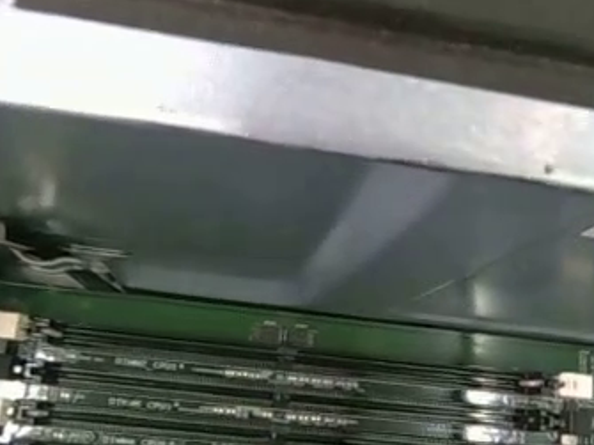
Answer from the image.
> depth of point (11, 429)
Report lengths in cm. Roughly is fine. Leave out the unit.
17
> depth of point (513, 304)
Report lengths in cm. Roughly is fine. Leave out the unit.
16
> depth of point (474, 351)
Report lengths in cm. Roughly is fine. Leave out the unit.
20
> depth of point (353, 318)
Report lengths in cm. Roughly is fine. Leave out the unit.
20
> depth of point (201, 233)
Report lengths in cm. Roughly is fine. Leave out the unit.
14
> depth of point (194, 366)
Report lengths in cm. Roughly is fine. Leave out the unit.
19
